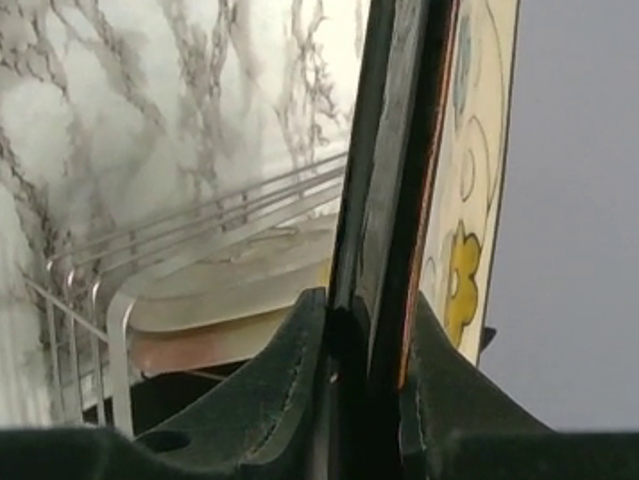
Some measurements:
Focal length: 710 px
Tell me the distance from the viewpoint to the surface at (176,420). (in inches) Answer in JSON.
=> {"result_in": 3.3}
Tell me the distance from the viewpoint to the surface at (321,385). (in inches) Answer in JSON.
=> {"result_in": 4.0}
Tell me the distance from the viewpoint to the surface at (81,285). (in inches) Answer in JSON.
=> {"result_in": 19.1}
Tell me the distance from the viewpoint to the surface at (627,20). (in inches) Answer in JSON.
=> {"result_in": 21.8}
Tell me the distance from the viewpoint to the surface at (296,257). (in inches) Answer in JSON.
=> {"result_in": 15.8}
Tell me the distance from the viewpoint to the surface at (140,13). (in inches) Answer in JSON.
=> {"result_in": 18.2}
